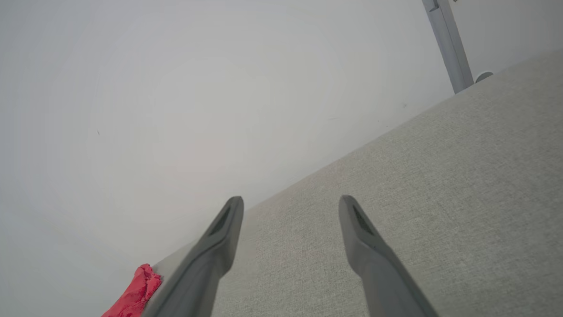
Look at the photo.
So how far away from us is the garment at column 131, row 300 in this picture in inches? Roughly is fine. Somewhere near 17 inches.
Report the depth value at the surface at column 267, row 271. In inches, please. Roughly is fine. The camera is 12 inches from the surface at column 267, row 271.
I'd like the distance from the camera to the surface at column 97, row 7. In inches, please. Roughly is fine. Looks like 19 inches.
depth from camera for the surface at column 83, row 41
In inches, please. Roughly is fine. I'd estimate 21 inches.
Is the surface at column 93, row 51 out past 40 inches from the camera? No.
Which is farther out, the surface at column 109, row 135 or the surface at column 183, row 301? The more distant is the surface at column 109, row 135.
